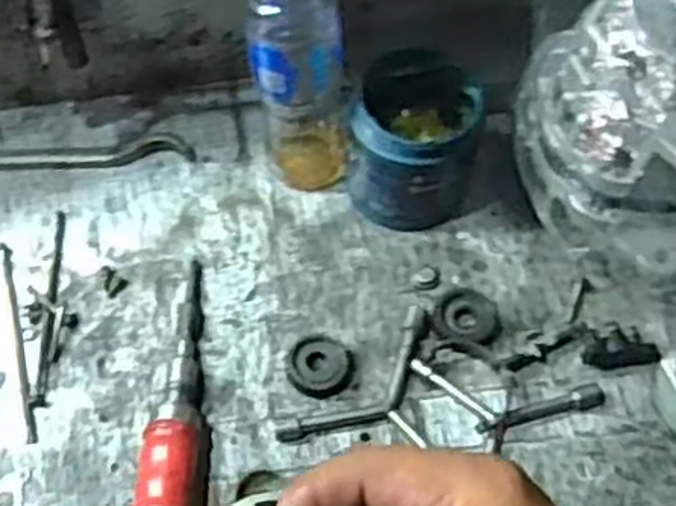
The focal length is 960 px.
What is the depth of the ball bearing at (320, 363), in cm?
67.4
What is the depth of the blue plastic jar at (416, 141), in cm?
69.4
